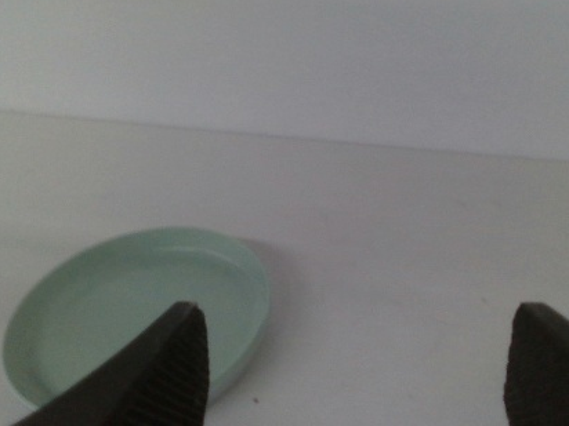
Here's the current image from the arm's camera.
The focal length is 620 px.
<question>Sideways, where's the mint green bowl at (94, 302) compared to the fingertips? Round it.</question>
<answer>7 inches to the left</answer>
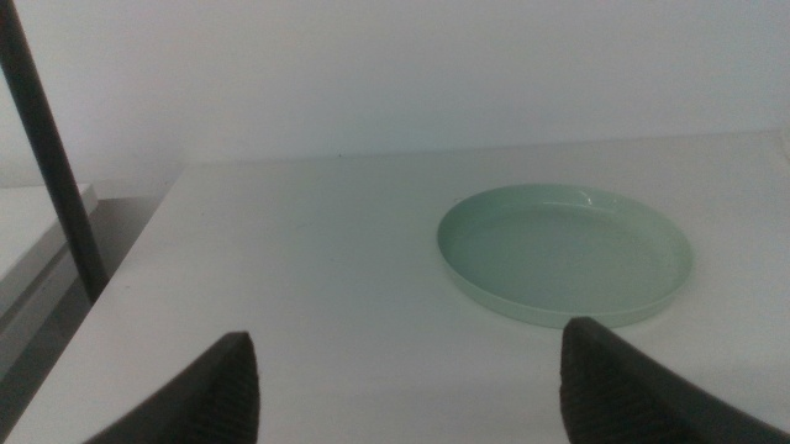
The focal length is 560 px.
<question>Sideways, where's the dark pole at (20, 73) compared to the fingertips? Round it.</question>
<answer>9 inches to the left</answer>
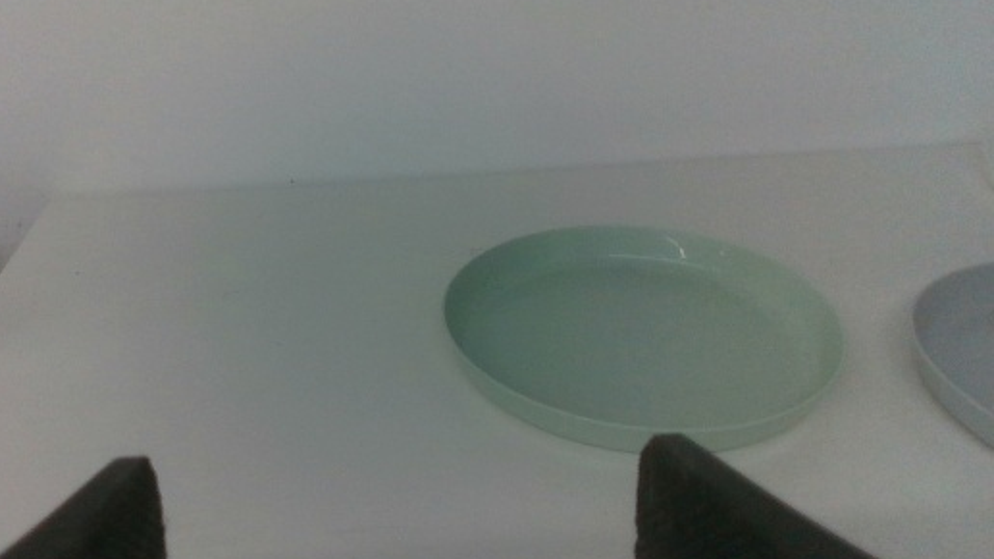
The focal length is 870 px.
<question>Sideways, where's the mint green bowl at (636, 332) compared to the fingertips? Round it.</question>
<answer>5 inches to the right</answer>
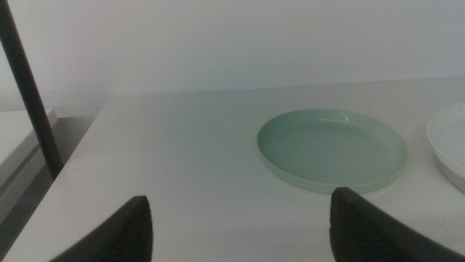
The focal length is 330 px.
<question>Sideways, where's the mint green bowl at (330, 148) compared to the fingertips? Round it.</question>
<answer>5 inches to the right</answer>
